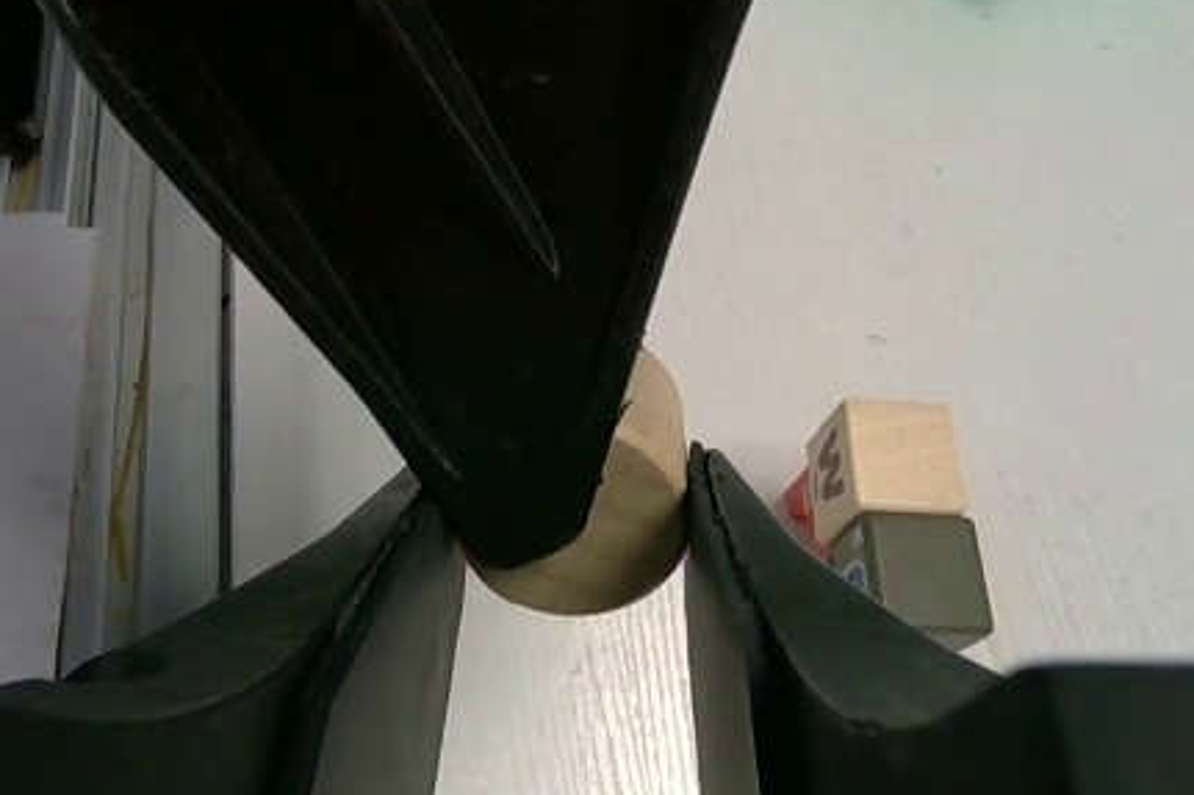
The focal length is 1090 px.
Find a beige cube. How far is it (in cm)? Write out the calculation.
Position in the image: (882, 455)
Edges: (813, 477), (954, 447)
Apparent size = sqrt((954 - 813)^2 + (477 - 447)^2) = 144 px
Physical size: about 3.7 cm
Depth = focal length * physical size / apparent size = 1090 * 3.7 / 144 = 28.0 cm
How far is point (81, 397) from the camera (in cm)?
30.2
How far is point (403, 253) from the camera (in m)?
0.107
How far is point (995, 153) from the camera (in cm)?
41.0
